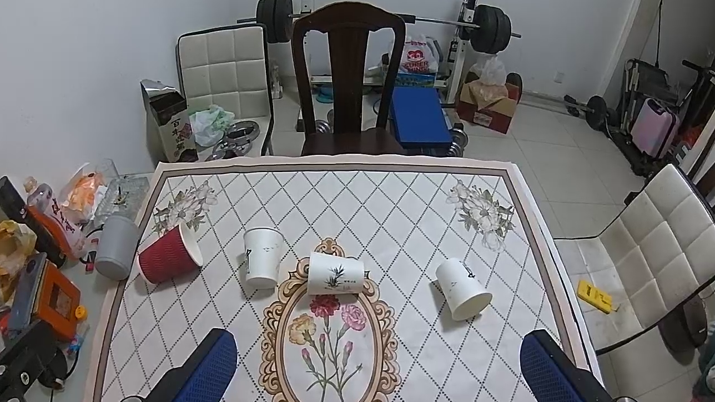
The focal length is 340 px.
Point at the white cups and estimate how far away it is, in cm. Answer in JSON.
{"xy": [335, 275], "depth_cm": 53.7}
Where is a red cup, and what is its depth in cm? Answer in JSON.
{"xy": [168, 252], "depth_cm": 51.8}
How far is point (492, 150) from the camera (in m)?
2.105
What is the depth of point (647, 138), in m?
2.058
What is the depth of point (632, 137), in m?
2.259
